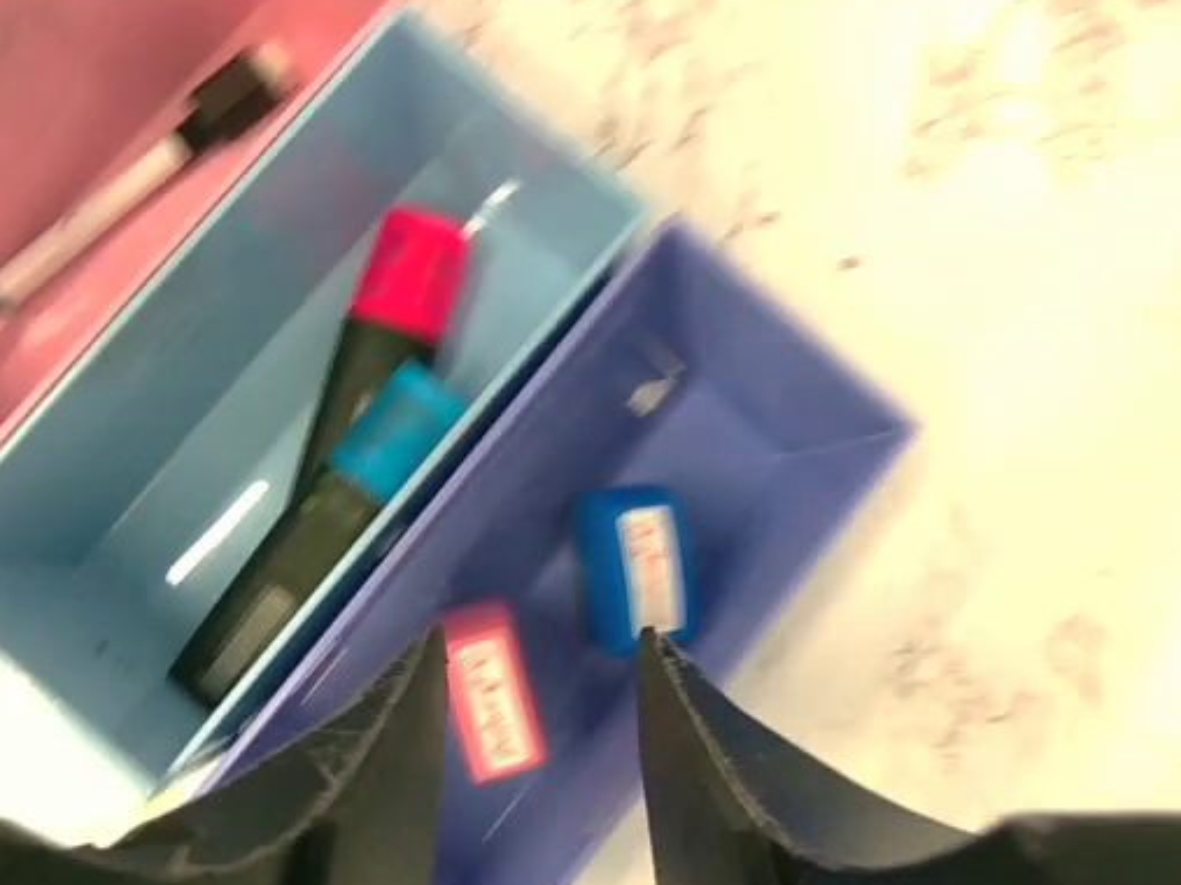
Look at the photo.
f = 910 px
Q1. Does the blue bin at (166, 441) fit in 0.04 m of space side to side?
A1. no

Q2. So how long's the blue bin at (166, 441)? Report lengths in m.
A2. 0.163 m

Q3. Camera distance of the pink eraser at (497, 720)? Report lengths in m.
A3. 0.207 m

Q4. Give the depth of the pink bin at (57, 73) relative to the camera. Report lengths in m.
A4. 0.230 m

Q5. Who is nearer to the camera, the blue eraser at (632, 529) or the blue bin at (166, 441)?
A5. the blue eraser

